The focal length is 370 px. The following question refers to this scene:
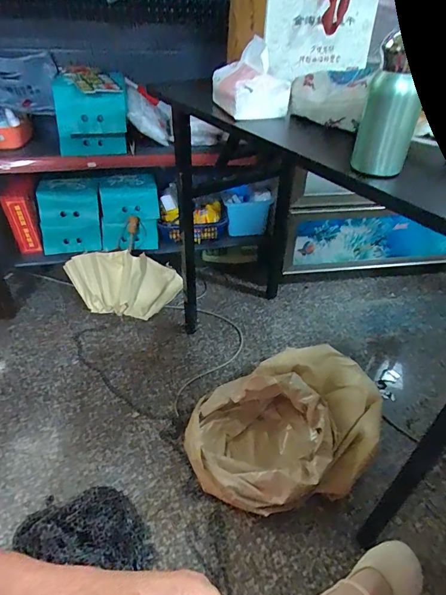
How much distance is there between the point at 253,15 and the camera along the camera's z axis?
66.1 centimetres

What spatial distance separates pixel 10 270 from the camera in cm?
143.4

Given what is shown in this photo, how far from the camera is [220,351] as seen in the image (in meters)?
1.21

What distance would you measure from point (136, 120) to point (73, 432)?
0.93m

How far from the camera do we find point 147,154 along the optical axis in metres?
1.25

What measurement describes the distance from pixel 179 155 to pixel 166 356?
0.60m

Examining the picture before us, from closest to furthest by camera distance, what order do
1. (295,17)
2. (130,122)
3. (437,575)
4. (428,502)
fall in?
(295,17)
(437,575)
(428,502)
(130,122)

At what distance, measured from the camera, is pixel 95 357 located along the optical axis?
118.3 centimetres

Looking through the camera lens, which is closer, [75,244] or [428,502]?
[428,502]

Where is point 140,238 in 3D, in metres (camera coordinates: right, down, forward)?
(-0.308, -0.219, 1.374)

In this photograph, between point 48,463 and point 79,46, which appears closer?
point 48,463

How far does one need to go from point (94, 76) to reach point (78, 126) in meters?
0.17

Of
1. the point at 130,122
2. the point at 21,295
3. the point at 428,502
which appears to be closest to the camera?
the point at 428,502

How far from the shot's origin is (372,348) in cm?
124.0

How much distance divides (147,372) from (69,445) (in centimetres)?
28.8

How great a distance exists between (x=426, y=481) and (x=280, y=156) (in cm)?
89.1

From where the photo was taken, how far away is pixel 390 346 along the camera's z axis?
4.133ft

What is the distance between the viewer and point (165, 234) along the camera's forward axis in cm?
136.5

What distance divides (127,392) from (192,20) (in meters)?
1.19

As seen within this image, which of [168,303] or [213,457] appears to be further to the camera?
[168,303]

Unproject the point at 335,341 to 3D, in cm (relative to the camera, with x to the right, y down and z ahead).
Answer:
(38.4, 15.0, 126.5)

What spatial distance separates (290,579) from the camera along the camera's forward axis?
744mm

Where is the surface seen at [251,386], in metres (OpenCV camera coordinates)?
(0.075, 0.235, 0.972)
